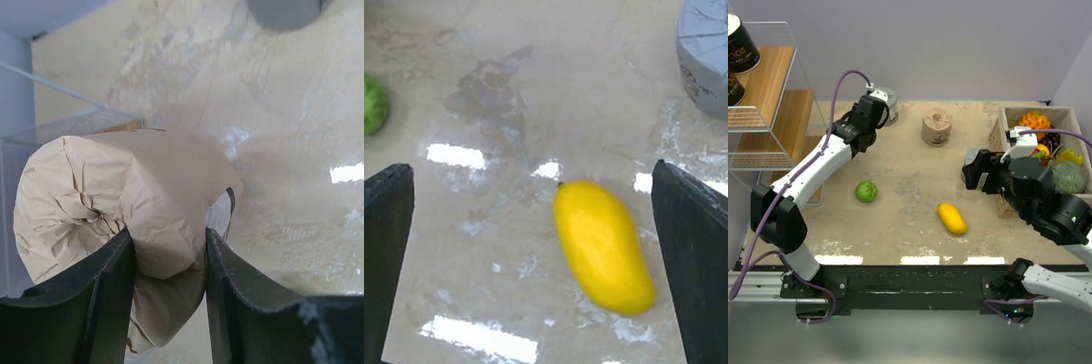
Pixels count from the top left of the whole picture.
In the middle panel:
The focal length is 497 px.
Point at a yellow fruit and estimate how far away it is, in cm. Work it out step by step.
Pixel: (601, 244)
Edge pixels: (580, 180), (623, 314)
Size in the image = √((623 - 580)² + (314 - 180)²) = 141 px
Actual size ≈ 11.4 cm
Depth = focal length × actual size / size in the image = 497 × 11.4 / 141 = 40.2 cm
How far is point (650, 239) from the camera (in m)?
0.44
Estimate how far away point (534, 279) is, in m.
0.46
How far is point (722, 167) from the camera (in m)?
0.44
